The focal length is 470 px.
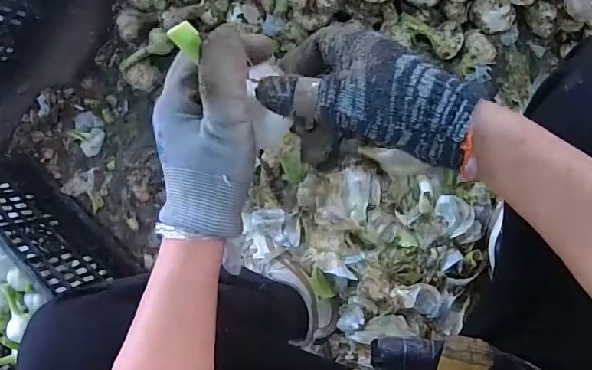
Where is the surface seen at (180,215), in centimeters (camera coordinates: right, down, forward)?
(-6.8, 1.7, 27.3)

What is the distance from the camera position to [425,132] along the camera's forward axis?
0.805 feet

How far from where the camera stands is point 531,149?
8.91 inches

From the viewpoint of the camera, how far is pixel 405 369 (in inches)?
19.12

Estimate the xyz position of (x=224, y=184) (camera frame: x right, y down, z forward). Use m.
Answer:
(-0.040, -0.001, 0.266)

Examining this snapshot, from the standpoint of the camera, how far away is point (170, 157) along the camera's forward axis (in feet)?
0.892

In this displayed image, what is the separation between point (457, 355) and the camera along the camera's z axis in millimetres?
370

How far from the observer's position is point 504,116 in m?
0.236

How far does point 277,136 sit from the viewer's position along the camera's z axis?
0.995ft

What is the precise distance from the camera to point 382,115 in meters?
0.245

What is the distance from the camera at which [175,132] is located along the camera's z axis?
268 millimetres
